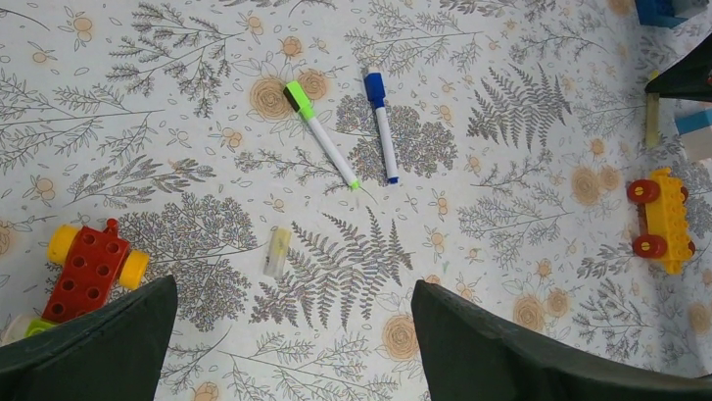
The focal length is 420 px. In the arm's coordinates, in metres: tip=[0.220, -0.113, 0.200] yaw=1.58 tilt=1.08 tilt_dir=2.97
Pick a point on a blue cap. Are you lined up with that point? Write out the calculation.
Blue cap: pixel (374, 83)
Where the gripper would land if lowered straight down: (219, 305)
Error right in the image: about 0.133 m
Error up in the image: about 0.203 m
Image right, in the arm's axes = (cos(yaw), sin(yaw)) = (cos(1.58), sin(1.58)) = (-0.009, 1.000)
Image up, in the arm's axes = (-sin(yaw), cos(yaw)) = (-1.000, -0.009)
Move = error right * image right + error up * image up = 0.133 * (-0.009, 1.000) + 0.203 * (-1.000, -0.009) = (-0.204, 0.131) m
Goal = tip + move = (0.220, -0.113) + (-0.204, 0.131) = (0.016, 0.018) m
Distance to move = sqrt((-0.204)^2 + 0.131^2) = 0.242 m
Lined up (within 0.02 m)? 0.242 >= 0.02, so no
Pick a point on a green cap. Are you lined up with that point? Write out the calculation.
Green cap: pixel (299, 100)
Where the gripper would land if lowered straight down: (219, 305)
Error right in the image: about 0.060 m
Error up in the image: about 0.173 m
Image right, in the arm's axes = (cos(yaw), sin(yaw)) = (cos(1.58), sin(1.58)) = (-0.009, 1.000)
Image up, in the arm's axes = (-sin(yaw), cos(yaw)) = (-1.000, -0.009)
Move = error right * image right + error up * image up = 0.060 * (-0.009, 1.000) + 0.173 * (-1.000, -0.009) = (-0.174, 0.058) m
Goal = tip + move = (0.220, -0.113) + (-0.174, 0.058) = (0.046, -0.055) m
Distance to move = sqrt((-0.174)^2 + 0.058^2) = 0.183 m
Lined up (within 0.02 m)? 0.183 >= 0.02, so no
